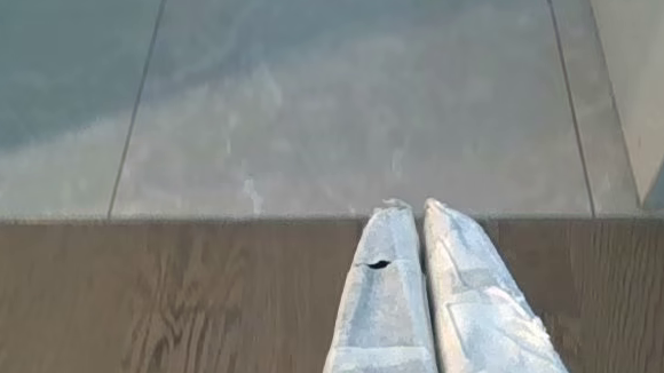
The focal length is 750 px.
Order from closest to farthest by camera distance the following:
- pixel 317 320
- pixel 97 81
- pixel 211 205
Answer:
pixel 317 320 → pixel 211 205 → pixel 97 81

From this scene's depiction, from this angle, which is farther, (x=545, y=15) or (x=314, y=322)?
(x=545, y=15)

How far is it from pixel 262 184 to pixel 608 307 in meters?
0.453

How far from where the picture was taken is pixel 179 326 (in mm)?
848

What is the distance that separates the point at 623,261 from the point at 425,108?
343mm

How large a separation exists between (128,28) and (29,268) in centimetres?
44.7

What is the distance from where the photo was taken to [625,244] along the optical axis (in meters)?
0.896

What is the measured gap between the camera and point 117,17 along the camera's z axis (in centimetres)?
120.9

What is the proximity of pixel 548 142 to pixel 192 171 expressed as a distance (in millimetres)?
476

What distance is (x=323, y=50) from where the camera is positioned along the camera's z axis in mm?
1139

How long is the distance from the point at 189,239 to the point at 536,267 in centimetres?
42.3

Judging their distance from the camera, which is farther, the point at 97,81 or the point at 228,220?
the point at 97,81

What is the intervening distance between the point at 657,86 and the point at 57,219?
75.0 centimetres

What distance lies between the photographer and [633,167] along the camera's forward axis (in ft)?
3.164

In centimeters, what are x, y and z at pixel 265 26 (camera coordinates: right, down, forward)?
(-10.2, -24.2, 117.9)

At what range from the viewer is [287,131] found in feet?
3.405

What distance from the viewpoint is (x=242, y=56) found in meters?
1.138

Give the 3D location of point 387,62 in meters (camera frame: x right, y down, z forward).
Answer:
(0.082, -0.179, 1.119)

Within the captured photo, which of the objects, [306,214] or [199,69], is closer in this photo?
[306,214]

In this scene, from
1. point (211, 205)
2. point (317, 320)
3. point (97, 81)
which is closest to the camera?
point (317, 320)

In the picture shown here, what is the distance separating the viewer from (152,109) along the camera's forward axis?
1.074m

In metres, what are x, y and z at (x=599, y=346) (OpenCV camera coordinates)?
(0.299, 0.178, 0.812)

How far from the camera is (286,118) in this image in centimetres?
105.4
